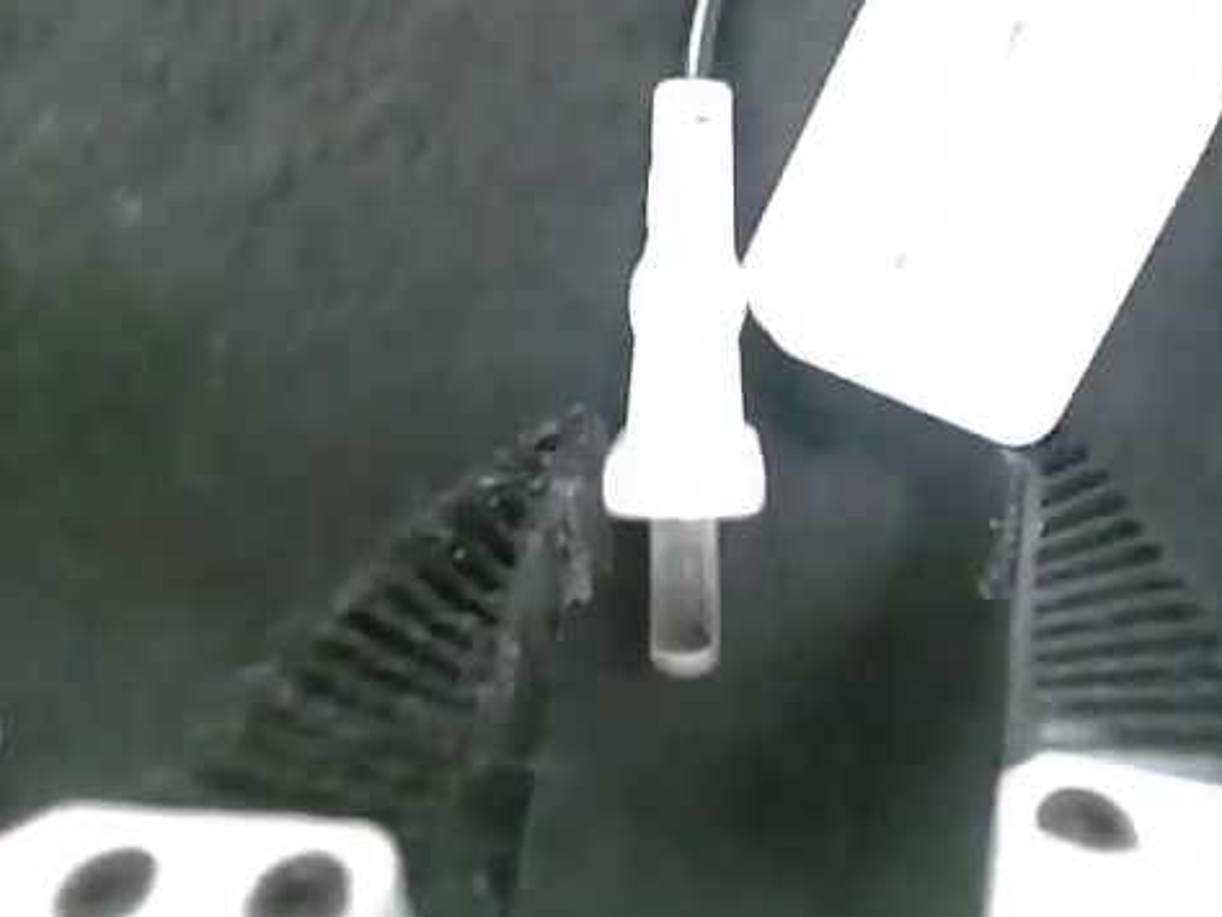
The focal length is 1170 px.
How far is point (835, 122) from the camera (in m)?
0.11
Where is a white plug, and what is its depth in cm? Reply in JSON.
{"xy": [683, 463], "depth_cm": 10.7}
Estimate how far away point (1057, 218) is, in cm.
10.8
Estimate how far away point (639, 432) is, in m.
0.11
